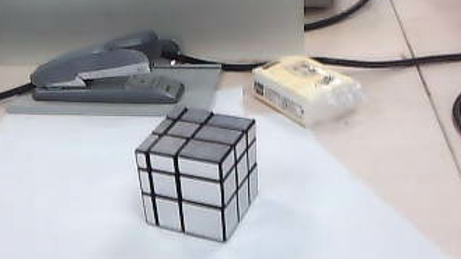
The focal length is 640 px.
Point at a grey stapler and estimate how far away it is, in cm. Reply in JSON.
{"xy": [104, 73], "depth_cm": 55.8}
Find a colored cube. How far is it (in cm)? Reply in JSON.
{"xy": [198, 178], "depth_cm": 37.6}
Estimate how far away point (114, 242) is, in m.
0.399
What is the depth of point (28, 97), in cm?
59.0
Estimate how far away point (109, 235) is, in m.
0.405
